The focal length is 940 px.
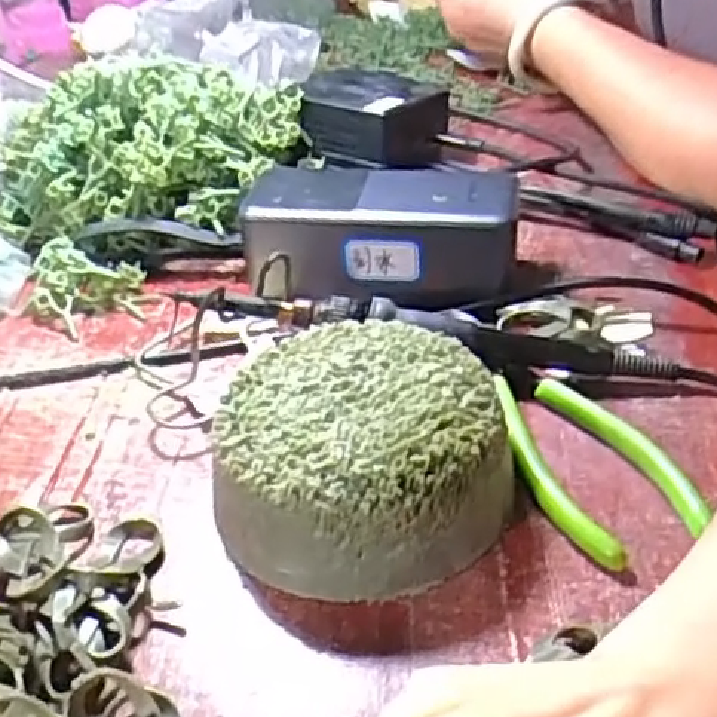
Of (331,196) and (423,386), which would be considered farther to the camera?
(331,196)

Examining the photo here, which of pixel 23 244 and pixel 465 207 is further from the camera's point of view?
pixel 23 244

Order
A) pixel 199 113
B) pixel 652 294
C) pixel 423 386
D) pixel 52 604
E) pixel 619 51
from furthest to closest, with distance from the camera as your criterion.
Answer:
1. pixel 619 51
2. pixel 199 113
3. pixel 652 294
4. pixel 423 386
5. pixel 52 604

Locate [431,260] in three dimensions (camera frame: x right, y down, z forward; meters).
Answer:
(0.034, -0.046, 0.436)

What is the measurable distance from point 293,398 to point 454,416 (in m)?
0.06

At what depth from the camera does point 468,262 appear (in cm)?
43.5

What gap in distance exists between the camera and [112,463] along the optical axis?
1.245 ft

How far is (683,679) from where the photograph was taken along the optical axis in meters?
0.21

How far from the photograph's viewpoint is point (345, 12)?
787 mm

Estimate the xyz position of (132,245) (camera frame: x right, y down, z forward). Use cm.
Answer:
(-12.0, -6.0, 49.9)

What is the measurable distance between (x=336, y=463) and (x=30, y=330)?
8.85 inches

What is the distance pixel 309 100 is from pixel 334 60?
8.06 inches

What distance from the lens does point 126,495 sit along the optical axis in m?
0.36

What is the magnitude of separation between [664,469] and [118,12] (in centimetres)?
58.6

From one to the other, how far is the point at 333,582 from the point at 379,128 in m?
0.28

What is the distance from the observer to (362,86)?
53.9cm

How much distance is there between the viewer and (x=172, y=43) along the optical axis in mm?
738

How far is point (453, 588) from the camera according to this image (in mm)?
319

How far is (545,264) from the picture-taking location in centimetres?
48.1

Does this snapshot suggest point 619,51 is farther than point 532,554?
Yes

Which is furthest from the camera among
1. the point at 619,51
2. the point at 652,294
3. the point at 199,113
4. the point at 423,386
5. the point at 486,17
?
the point at 486,17

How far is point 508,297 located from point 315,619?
0.19 metres

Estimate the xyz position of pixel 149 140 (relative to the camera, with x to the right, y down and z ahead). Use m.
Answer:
(-0.109, -0.114, 0.487)
